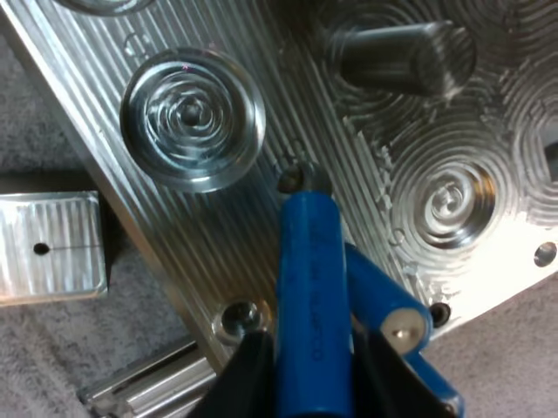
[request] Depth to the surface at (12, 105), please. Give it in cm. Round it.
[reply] 19 cm
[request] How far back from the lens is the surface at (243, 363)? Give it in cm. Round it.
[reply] 9 cm
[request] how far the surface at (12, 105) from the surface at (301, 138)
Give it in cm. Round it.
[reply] 11 cm
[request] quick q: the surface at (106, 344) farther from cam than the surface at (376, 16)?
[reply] Yes
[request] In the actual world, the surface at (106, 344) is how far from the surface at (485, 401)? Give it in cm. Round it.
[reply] 20 cm
